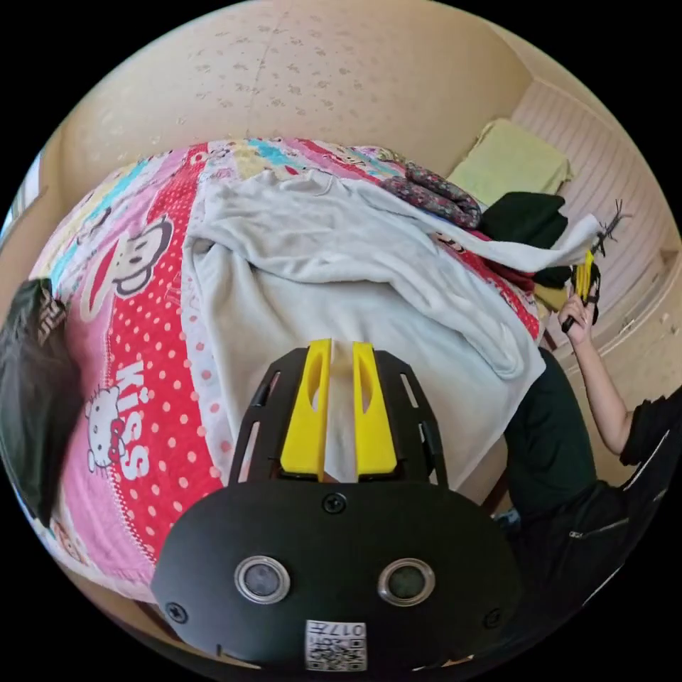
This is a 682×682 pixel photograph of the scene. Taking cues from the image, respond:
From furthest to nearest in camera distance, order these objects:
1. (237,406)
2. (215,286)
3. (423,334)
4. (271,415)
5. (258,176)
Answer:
(258,176)
(423,334)
(215,286)
(237,406)
(271,415)

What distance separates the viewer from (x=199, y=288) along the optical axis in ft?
0.54

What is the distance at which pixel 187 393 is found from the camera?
4.77 inches

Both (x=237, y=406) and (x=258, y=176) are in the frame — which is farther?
(x=258, y=176)

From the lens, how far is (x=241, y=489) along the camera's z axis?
47mm

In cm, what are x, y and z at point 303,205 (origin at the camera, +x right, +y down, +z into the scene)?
(-7.2, -25.9, 30.5)

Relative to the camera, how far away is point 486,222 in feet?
1.64

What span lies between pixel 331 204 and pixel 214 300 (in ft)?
1.02

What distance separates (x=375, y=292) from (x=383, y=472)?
0.20 m

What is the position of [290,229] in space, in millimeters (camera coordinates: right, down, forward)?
(-73, -166, 246)

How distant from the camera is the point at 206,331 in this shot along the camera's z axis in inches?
5.83

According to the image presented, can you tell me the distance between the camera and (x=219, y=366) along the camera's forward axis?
0.13 metres

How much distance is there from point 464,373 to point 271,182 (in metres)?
0.49

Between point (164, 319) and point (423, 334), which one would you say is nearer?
point (164, 319)

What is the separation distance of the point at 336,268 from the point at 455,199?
0.53 metres

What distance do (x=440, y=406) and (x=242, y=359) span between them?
182 mm

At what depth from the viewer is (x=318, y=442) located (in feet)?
0.23

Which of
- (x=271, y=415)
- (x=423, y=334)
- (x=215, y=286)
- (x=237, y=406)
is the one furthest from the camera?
(x=423, y=334)

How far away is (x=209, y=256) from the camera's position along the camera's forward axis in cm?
17.9

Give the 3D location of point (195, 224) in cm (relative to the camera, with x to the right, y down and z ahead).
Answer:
(-22.3, -18.7, 21.5)

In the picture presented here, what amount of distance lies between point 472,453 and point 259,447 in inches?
8.50

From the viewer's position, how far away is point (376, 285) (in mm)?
234

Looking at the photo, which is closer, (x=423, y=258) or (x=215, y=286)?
(x=215, y=286)
